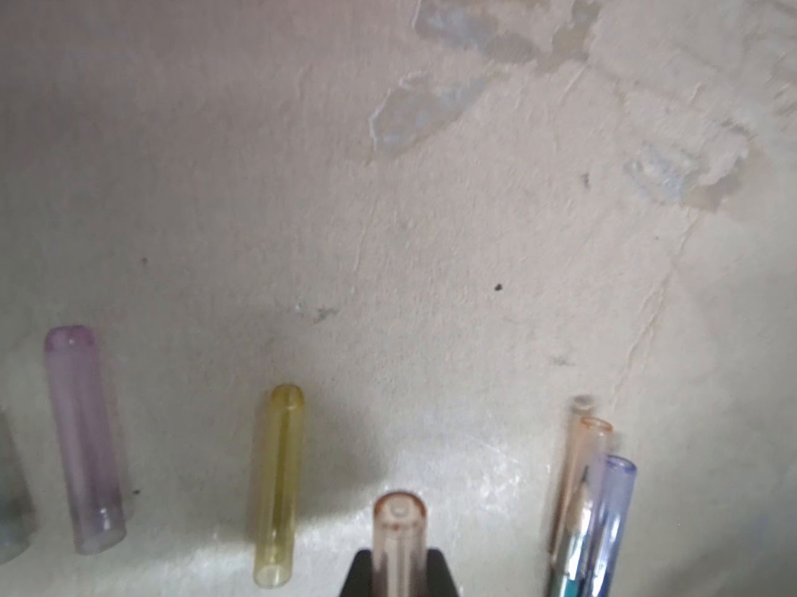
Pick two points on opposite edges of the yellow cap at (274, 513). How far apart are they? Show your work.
True size ≈ 5.3 cm
Endpoints: (268, 587), (287, 384)
Apparent size = √((287 - 268)² + (587 - 384)²) = 204 px
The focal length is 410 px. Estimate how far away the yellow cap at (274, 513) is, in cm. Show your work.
Distance from the camera = focal length × true size / apparent size = 410 × 5.3 / 204 = 10.7 cm
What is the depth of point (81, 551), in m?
0.101
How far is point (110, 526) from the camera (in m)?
0.101
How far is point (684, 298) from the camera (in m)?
0.135
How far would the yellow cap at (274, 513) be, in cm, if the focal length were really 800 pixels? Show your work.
Distance from the camera = focal length × true size / apparent size = 800 × 5.3 / 204 = 20.8 cm
